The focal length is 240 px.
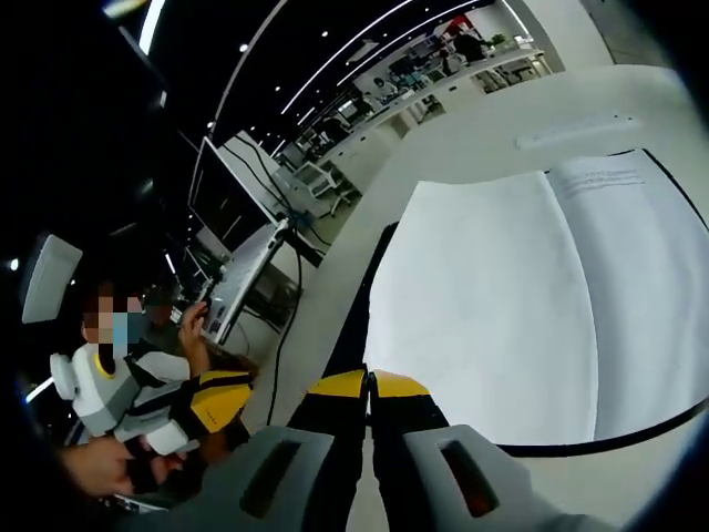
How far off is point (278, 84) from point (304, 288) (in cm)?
486.3

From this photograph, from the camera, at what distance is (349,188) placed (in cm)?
317.8

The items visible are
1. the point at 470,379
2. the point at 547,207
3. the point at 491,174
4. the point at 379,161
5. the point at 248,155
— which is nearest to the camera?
the point at 470,379

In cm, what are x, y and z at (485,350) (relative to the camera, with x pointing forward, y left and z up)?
(16.2, -9.8, -6.4)

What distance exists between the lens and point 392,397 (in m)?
0.084

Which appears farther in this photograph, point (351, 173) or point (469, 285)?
point (351, 173)

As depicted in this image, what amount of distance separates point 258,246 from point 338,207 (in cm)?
311.1

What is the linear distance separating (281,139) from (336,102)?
1510mm

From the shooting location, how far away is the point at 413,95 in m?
2.311

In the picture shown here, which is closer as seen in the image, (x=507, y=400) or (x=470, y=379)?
(x=507, y=400)

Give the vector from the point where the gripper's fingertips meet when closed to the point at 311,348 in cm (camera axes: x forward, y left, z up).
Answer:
(21.5, 8.4, -5.8)

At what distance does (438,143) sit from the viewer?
56.5 cm

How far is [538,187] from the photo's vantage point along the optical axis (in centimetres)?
21.1

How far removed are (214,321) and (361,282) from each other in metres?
0.295

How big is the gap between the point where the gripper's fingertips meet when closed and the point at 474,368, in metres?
0.092

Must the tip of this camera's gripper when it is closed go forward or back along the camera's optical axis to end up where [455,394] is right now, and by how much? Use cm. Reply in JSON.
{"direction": "forward", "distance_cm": 3.1}

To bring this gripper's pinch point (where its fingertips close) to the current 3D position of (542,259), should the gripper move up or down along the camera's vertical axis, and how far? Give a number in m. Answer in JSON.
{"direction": "up", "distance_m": 0.071}

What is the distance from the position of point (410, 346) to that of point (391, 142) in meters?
2.670

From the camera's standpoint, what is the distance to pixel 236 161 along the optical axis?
3603mm

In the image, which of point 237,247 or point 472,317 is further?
point 237,247

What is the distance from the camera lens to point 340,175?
3.076m

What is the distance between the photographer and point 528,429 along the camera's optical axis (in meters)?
0.097

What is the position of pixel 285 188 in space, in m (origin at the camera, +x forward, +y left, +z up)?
(3.489, 1.280, 1.327)

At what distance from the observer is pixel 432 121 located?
0.792m

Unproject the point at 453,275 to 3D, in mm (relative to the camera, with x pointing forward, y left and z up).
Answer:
(221, -89, -5)

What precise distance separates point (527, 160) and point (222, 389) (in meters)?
0.464

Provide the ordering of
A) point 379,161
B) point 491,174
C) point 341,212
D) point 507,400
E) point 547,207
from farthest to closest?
1. point 341,212
2. point 379,161
3. point 491,174
4. point 547,207
5. point 507,400
